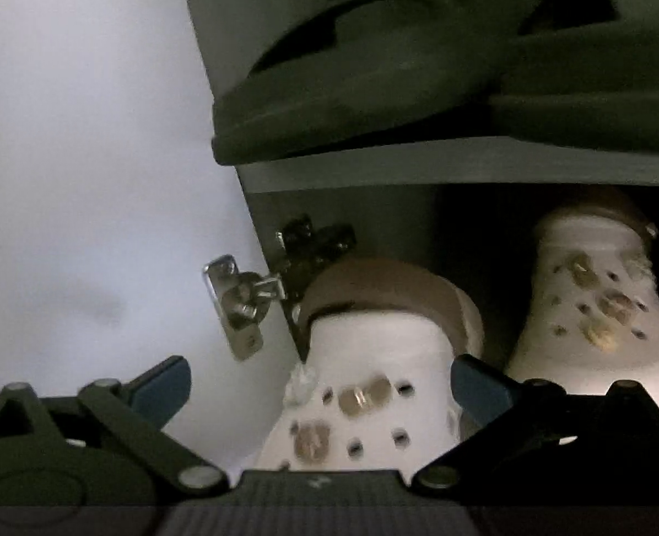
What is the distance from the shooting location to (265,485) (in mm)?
56

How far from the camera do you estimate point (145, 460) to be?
0.192ft

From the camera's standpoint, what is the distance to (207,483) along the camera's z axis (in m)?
0.06

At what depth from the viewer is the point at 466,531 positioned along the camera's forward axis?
42 millimetres

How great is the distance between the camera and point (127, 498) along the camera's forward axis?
47mm

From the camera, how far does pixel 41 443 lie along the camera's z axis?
2.15 inches
